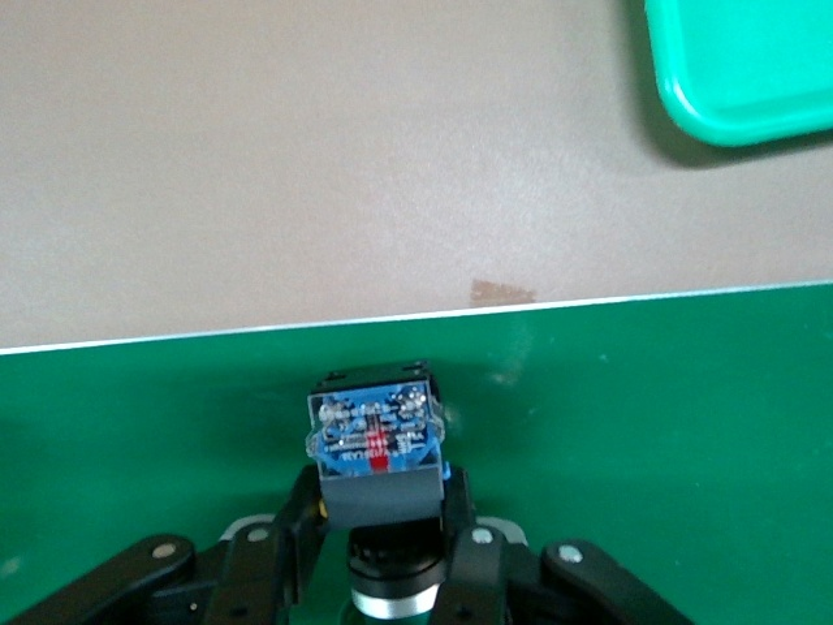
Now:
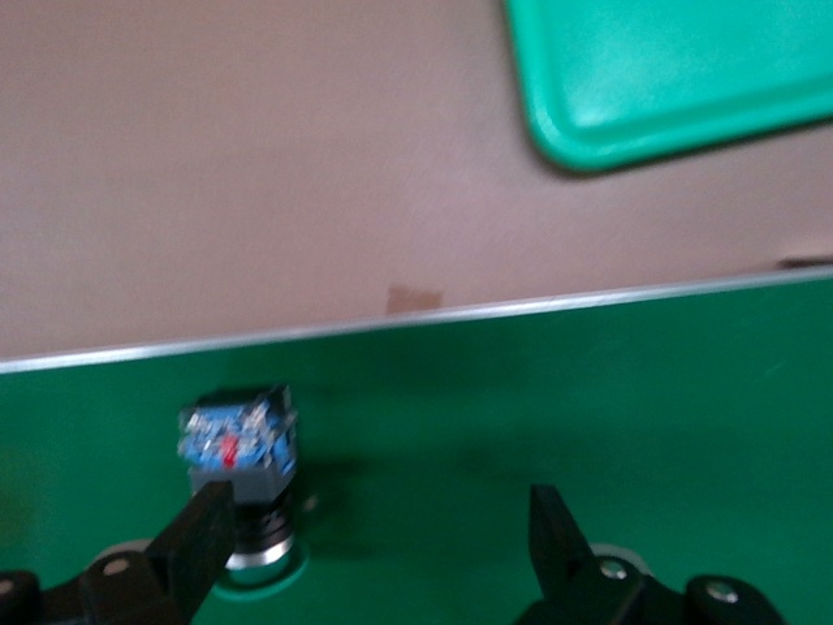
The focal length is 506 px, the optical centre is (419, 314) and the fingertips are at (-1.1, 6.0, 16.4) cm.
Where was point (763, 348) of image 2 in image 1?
out of view
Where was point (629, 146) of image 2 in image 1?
[772, 123]
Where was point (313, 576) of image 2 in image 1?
out of view
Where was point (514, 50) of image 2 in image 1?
[645, 11]
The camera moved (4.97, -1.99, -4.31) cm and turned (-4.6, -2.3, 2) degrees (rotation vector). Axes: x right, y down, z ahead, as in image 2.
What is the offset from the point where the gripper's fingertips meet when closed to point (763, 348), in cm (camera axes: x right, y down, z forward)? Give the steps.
Same point in image 1: out of view, so can't triangulate
Depth by eye ~ 18.8 cm
Right of the camera = (x - centre x) * depth / focal length = (763 - 419) * 18.8 / 506 = 12.8 cm
Down from the camera = (y - centre y) * depth / focal length = (348 - 314) * 18.8 / 506 = 1.3 cm
Offset = (right, down, depth) - fingertips = (12.8, 1.3, 18.8) - (-1.1, 6.0, 16.4) = (13.9, -4.7, 2.4) cm
Between the fingers? no
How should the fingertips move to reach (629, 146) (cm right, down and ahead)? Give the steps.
Same point in image 1: (772, 123)
Lens distortion: small
Corrected for the turn = (772, 123) rotated by (4.6, 2.3, -2) degrees = (809, 55)
Disparity in x = 809 - 629 = 180 px
Pixels from centre = 809 - 419 = 390 px
Depth = (focal length * move right - pixels from centre * move ahead) / disparity = (506 * 4.97 - 390 * (-4.31)) / 180 = (2514.82 - (-1680.9)) / 180 = 4195.72 / 180 = 23.3 cm
Right of the camera = (x - centre x) * depth / focal length = (629 - 419) * 23.3 / 506 = 9.7 cm
Down from the camera = (y - centre y) * depth / focal length = (146 - 314) * 23.3 / 506 = -7.7 cm
Offset = (right, down, depth) - fingertips = (9.7, -7.7, 23.3) - (-1.1, 6.0, 16.4) = (10.8, -13.7, 6.9) cm
Between the fingers? no
